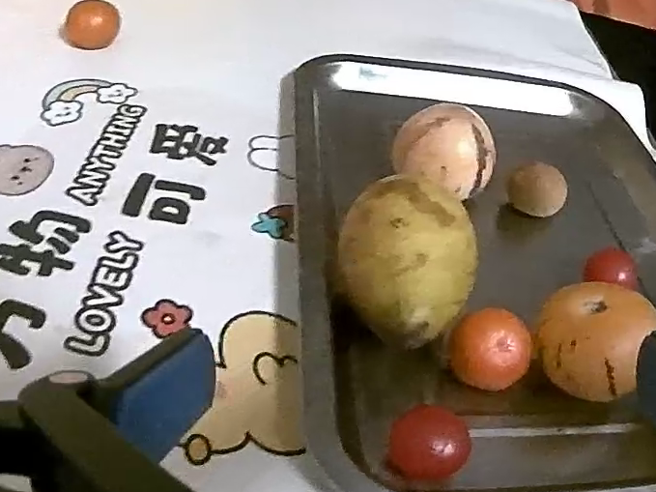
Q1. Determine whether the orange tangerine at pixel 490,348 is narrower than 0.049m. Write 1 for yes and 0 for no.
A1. 1

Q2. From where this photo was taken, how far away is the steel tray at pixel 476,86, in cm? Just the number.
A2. 43.9

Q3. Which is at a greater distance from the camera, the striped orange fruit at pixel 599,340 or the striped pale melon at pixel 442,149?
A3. striped pale melon

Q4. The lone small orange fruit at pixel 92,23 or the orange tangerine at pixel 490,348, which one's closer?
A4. orange tangerine

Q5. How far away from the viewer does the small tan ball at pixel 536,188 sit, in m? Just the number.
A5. 0.342

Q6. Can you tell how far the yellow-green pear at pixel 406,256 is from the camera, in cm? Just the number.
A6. 23.5

